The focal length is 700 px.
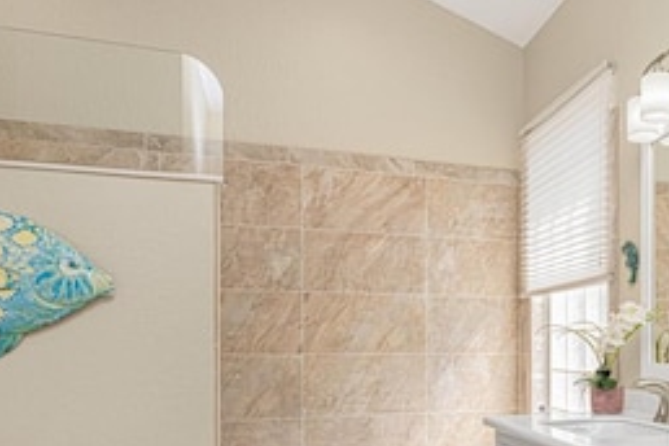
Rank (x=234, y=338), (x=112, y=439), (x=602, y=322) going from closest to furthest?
(x=112, y=439) < (x=602, y=322) < (x=234, y=338)

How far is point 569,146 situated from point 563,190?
199 millimetres

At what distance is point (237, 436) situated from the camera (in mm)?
3453

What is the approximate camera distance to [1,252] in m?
2.37

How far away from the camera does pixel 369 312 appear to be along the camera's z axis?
3.60 meters

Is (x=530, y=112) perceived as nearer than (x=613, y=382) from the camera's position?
No

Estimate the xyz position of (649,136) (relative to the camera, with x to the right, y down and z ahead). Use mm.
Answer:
(1104, -318, 2364)

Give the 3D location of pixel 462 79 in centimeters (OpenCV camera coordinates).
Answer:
(71, -75, 387)

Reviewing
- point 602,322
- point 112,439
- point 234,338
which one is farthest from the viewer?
point 234,338

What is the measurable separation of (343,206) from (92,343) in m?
1.56

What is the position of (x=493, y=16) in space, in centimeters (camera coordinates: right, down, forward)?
(85, -105, 377)

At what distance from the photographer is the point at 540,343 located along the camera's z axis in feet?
11.5

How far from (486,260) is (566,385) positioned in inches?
31.9

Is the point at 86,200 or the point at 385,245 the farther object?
the point at 385,245

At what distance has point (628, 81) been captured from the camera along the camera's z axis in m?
2.67

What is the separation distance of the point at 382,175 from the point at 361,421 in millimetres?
1246

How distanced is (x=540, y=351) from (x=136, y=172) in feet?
6.80

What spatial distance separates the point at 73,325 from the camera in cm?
238

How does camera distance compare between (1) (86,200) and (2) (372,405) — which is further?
(2) (372,405)

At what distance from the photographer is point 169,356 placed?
240 centimetres

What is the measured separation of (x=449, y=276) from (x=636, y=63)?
4.88 feet

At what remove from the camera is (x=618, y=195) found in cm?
271

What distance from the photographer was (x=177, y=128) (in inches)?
103
